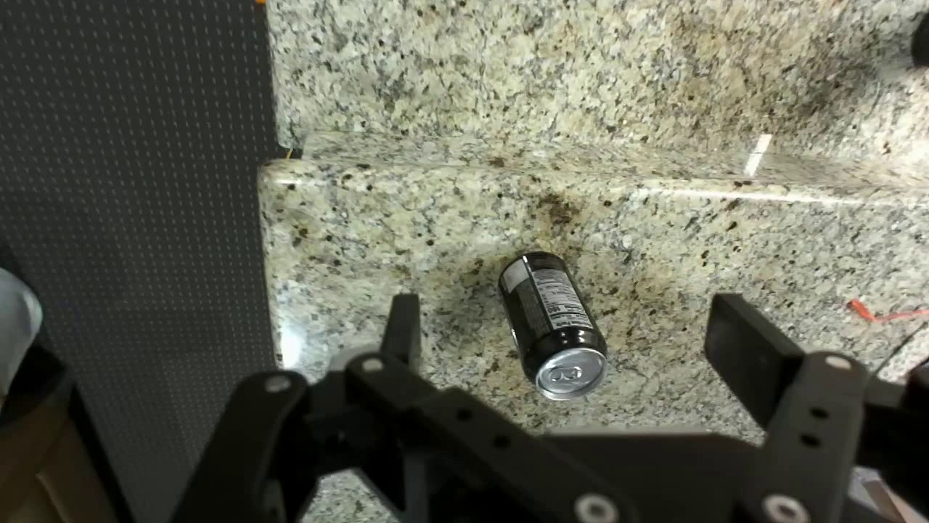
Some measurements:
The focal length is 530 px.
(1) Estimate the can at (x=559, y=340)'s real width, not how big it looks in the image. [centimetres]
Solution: 6.0
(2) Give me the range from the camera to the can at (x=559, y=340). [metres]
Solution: 0.383
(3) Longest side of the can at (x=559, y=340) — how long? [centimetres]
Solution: 12.3
